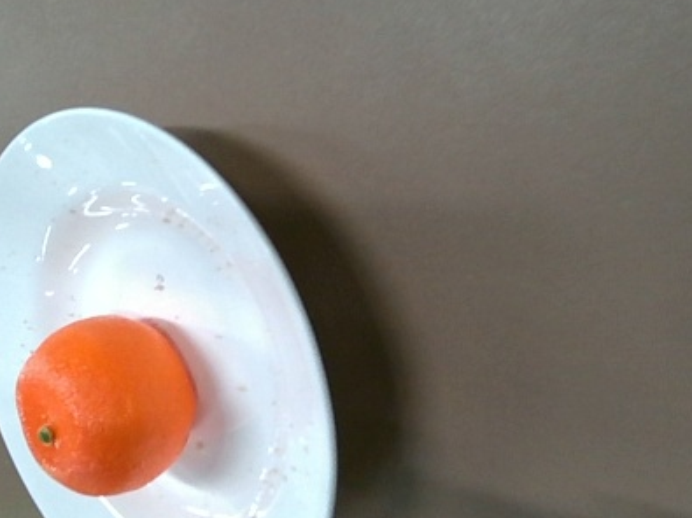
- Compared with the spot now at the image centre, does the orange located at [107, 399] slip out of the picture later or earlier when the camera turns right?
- Earlier.
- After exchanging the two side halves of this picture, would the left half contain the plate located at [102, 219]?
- No.
